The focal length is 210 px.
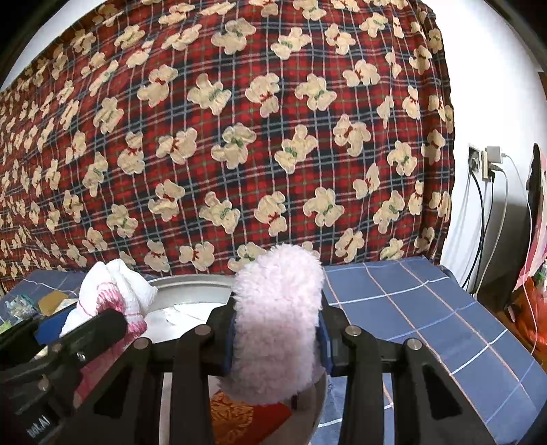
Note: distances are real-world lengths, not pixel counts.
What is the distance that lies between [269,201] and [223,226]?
0.093m

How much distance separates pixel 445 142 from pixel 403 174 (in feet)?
0.447

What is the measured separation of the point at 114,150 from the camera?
269 millimetres

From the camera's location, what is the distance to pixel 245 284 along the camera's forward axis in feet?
0.325

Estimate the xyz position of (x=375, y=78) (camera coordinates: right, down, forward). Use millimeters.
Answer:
(188, -297, 280)

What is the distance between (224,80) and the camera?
270 mm

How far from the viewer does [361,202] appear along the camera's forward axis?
14.63 inches

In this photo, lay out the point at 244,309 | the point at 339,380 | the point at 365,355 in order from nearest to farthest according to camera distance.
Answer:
the point at 365,355 → the point at 244,309 → the point at 339,380

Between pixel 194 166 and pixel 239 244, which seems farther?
pixel 239 244

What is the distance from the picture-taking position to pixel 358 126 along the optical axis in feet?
1.044

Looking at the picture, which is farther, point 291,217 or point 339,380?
point 291,217

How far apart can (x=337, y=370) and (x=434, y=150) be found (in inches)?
18.66

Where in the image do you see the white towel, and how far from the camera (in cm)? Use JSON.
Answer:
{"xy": [113, 294], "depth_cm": 8.4}

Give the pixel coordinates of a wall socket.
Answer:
(485, 164)

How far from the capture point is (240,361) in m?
0.076

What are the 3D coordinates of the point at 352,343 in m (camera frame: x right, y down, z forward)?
(0.029, 0.041, 0.069)

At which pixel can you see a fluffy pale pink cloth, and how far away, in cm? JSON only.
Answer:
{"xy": [279, 318], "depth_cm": 8.3}

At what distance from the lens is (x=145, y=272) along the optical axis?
38.3cm

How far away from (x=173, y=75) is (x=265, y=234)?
1.103ft

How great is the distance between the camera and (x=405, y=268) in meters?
0.382

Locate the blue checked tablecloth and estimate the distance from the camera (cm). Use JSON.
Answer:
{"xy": [427, 325], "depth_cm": 22.7}
